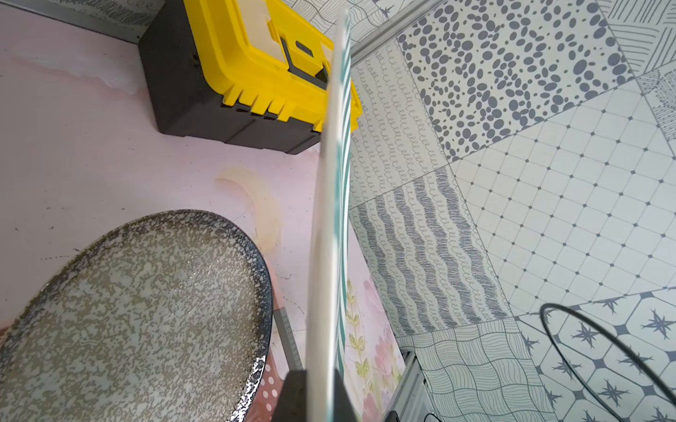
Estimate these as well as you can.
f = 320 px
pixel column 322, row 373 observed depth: 7.0 cm
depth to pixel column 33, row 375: 19.3 cm
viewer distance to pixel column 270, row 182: 59.2 cm
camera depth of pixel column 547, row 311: 72.3 cm
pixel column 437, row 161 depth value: 79.2 cm
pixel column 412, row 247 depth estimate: 84.4 cm
